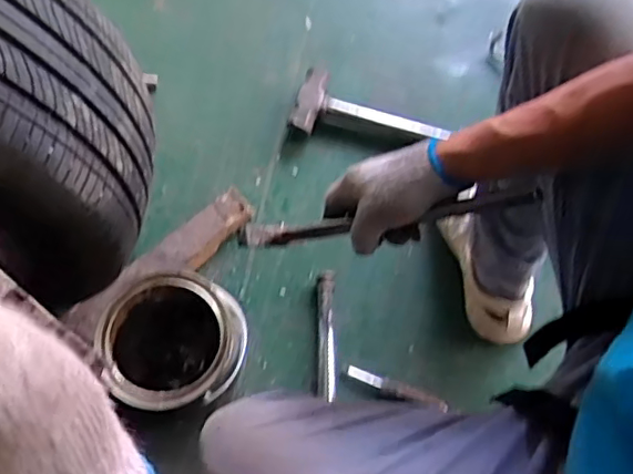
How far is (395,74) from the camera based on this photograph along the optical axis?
1.063 meters

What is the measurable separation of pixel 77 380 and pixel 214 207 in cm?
77.6

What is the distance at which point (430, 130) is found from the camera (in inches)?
38.36

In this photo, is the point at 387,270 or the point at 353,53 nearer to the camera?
the point at 387,270

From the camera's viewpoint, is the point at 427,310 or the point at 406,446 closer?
the point at 406,446

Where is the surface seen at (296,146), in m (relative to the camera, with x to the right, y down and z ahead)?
(-0.032, -0.143, 0.986)

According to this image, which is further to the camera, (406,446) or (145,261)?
(145,261)

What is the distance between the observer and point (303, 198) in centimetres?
98.1

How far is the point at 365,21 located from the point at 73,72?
2.215ft

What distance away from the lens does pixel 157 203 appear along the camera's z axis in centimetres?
96.0

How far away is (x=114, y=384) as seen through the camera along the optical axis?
715 mm

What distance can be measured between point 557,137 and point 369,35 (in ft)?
2.118

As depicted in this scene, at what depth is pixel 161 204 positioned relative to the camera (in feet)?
3.154

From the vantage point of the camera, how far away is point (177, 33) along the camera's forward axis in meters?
1.092

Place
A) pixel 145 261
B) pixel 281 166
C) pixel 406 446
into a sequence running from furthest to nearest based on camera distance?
pixel 281 166 → pixel 145 261 → pixel 406 446

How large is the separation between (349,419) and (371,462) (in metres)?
0.061

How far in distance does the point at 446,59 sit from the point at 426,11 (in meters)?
0.097

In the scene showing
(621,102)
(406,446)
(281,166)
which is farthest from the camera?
(281,166)

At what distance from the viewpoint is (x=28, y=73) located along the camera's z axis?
1.556 feet

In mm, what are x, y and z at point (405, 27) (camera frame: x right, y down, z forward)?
(153, -363, 1077)

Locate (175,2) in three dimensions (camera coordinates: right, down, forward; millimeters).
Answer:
(-246, -410, 1090)

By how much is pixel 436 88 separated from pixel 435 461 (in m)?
0.692

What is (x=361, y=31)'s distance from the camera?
1.075 metres
